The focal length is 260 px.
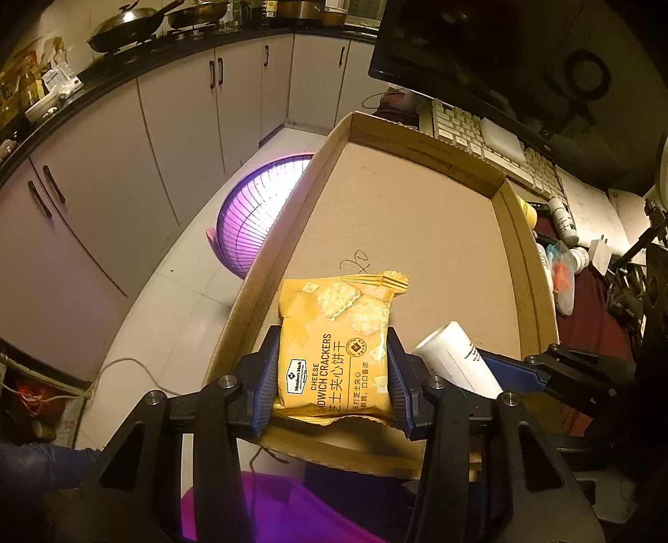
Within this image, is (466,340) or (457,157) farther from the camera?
(457,157)

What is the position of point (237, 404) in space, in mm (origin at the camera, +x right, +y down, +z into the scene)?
(-30, 41, 70)

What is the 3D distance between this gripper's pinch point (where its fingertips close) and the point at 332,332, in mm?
29

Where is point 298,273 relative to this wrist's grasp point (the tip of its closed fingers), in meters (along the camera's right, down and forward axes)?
(-0.021, -0.035, 0.034)

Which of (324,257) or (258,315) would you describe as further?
(324,257)

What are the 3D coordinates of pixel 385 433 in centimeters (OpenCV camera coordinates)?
(2.9, 8.7, 11.8)

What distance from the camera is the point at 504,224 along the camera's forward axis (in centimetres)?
23.5

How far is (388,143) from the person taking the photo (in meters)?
0.271

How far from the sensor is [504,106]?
297mm

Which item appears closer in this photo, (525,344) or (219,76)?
(525,344)

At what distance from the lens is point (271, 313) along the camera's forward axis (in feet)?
0.484

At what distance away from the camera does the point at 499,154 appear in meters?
0.309

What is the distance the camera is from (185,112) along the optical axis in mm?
702

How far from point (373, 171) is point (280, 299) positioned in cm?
18.0

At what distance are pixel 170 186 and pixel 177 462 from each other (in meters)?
1.043

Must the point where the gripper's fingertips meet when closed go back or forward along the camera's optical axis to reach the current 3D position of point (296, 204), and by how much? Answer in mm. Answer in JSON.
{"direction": "forward", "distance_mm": 31}

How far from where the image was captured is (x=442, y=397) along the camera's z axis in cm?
6.9

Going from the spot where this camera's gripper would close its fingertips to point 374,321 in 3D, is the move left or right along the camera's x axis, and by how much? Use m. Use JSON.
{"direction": "right", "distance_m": 0.018}

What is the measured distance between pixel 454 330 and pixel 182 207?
3.741 ft

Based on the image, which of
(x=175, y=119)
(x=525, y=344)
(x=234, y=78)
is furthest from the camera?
(x=234, y=78)

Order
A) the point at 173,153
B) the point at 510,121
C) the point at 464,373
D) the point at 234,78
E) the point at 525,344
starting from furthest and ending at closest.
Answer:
the point at 234,78 → the point at 173,153 → the point at 510,121 → the point at 525,344 → the point at 464,373

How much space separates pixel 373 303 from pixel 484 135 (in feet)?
1.232

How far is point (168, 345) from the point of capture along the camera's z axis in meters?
0.784

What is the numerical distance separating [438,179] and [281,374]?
0.270 m

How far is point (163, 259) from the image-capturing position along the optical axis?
0.952 m

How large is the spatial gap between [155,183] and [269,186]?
59.0cm

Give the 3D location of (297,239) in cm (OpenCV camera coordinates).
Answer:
(-2.4, -2.4, 17.9)
